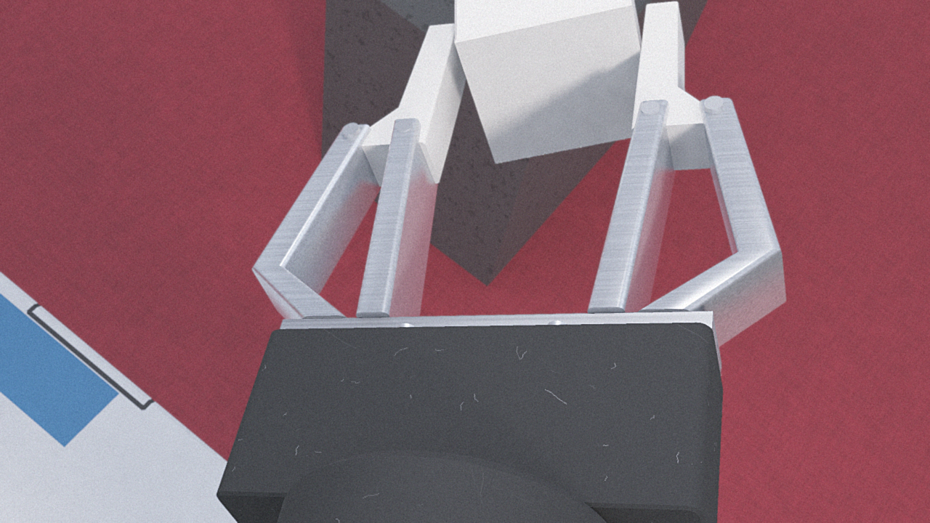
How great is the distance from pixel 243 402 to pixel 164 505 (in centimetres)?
84.3

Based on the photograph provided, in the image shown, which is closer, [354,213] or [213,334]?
[354,213]

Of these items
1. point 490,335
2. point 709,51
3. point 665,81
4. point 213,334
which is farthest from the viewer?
point 709,51

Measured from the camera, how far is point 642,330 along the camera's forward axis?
0.24 meters

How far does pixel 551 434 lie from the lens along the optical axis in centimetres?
22.7

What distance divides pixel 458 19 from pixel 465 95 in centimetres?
93.0

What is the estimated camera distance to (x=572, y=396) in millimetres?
232

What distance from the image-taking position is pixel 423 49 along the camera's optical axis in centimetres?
32.7

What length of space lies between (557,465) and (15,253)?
1.36 m

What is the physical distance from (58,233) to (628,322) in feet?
4.42

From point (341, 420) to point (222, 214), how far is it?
130.9 cm

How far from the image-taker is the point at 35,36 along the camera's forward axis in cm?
160.3

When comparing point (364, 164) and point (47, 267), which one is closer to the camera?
point (364, 164)

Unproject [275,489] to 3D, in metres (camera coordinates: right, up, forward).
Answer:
(-0.038, -0.046, 0.236)

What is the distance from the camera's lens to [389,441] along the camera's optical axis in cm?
23.6

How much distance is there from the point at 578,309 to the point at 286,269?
1.25 meters

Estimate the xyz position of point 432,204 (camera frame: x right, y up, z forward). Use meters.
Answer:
(-0.008, 0.015, 0.308)

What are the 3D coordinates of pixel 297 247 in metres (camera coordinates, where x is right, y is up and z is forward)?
(-0.041, 0.003, 0.287)

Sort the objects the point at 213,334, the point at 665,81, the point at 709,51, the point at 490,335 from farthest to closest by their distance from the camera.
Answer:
the point at 709,51, the point at 213,334, the point at 665,81, the point at 490,335

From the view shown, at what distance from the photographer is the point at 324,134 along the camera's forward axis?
4.936 feet

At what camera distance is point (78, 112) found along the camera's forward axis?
5.113ft

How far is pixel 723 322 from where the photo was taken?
0.827ft
